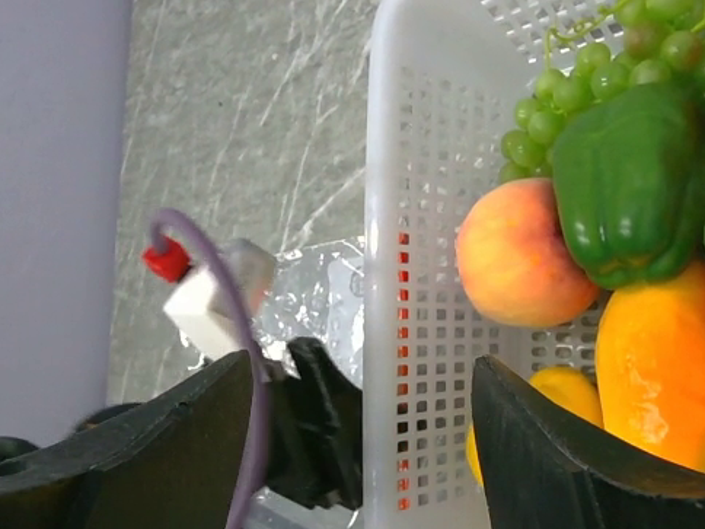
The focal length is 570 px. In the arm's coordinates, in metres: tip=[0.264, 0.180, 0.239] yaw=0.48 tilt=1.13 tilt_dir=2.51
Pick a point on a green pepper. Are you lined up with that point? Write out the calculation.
Green pepper: at (640, 161)
Spot straight below the gripper: (612, 355)
Error right in the image ≈ 0.026 m
Error up in the image ≈ 0.082 m
Image right, in the arm's axes = (cos(yaw), sin(yaw)) = (cos(0.48), sin(0.48)) = (0.887, 0.462)
Image up, in the arm's axes = (-sin(yaw), cos(yaw)) = (-0.462, 0.887)
Move = error right × image right + error up × image up = 0.026 × (0.887, 0.462) + 0.082 × (-0.462, 0.887) = (-0.015, 0.085) m
Goal = tip + move = (0.264, 0.180) + (-0.015, 0.085) = (0.249, 0.265) m
Distance to move = √((-0.015)² + 0.085²) = 0.086 m
Lined up (within 0.02 m)? 0.086 ≥ 0.02, so no
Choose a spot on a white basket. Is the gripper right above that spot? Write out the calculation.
White basket: at (465, 16)
Spot straight below the gripper: (612, 355)
Error right in the image ≈ -0.068 m
Error up in the image ≈ 0.186 m
Image right, in the arm's axes = (cos(yaw), sin(yaw)) = (cos(0.48), sin(0.48)) = (0.887, 0.462)
Image up, in the arm's axes = (-sin(yaw), cos(yaw)) = (-0.462, 0.887)
Move = error right × image right + error up × image up = -0.068 × (0.887, 0.462) + 0.186 × (-0.462, 0.887) = (-0.146, 0.134) m
Goal = tip + move = (0.264, 0.180) + (-0.146, 0.134) = (0.118, 0.314) m
Distance to move = √((-0.146)² + 0.134²) = 0.198 m
Lined up (within 0.02 m)? 0.198 ≥ 0.02, so no
